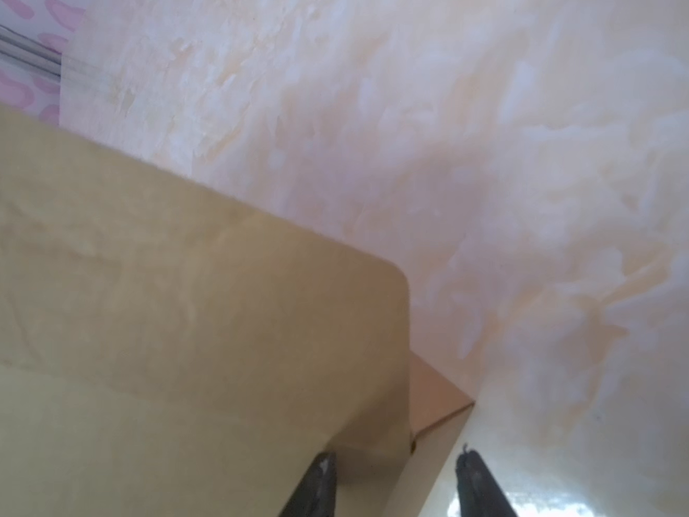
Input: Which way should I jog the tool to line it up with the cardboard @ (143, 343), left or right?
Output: My answer: left.
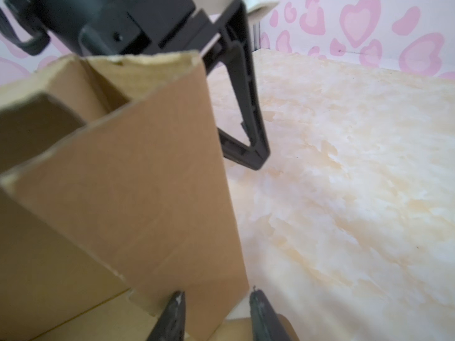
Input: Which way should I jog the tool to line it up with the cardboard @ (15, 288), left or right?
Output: My answer: left.
